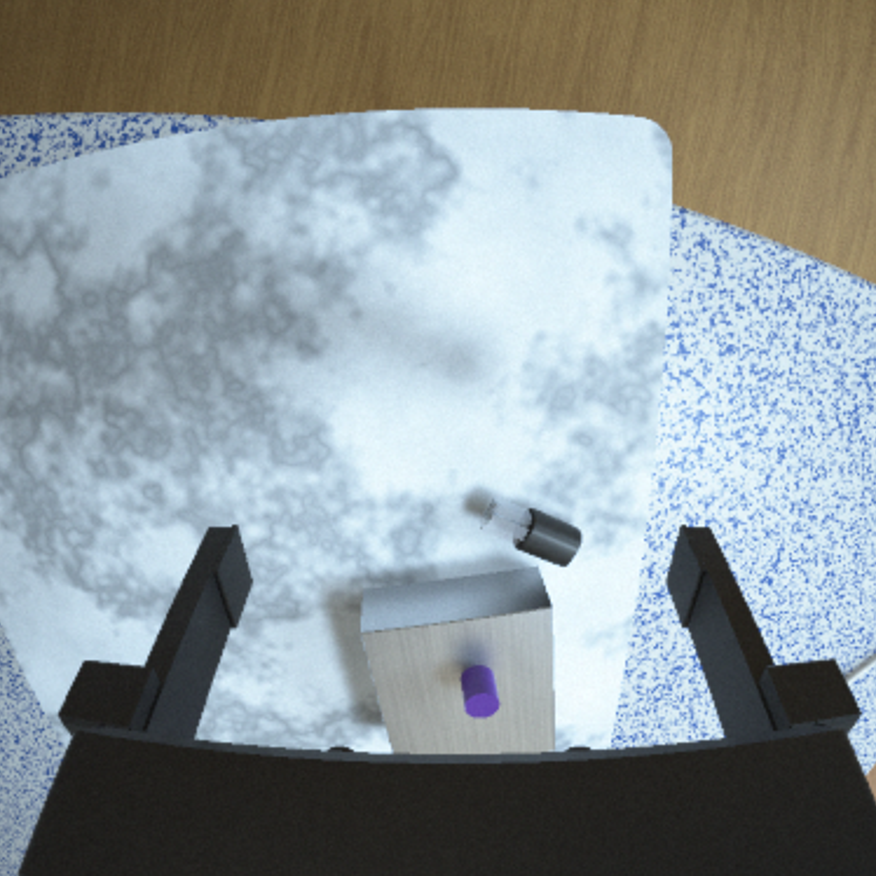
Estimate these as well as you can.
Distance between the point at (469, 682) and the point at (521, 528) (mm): 59
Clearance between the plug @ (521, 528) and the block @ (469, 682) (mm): 8
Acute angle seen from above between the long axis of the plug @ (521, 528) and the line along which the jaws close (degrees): 27
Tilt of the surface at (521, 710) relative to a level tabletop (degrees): 0
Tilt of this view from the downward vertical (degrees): 21
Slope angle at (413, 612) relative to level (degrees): 90
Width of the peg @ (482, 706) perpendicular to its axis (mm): 13
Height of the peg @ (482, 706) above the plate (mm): 15
